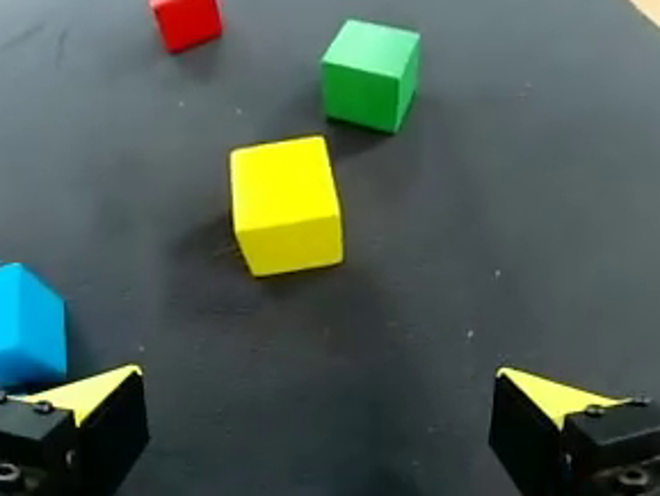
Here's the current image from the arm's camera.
(1) What's the grasp width for the yellow cube located at (286, 206)?
Solution: 29 millimeters
(2) I'm trying to figure out if the yellow cube located at (286, 206) or the green cube located at (368, 69) is closer to the camera. Which?
Solution: the yellow cube
(3) Guess the length of the yellow cube located at (286, 206).
Solution: 41 millimeters
(4) i need the depth for the red cube located at (186, 1)
Solution: 208 millimeters
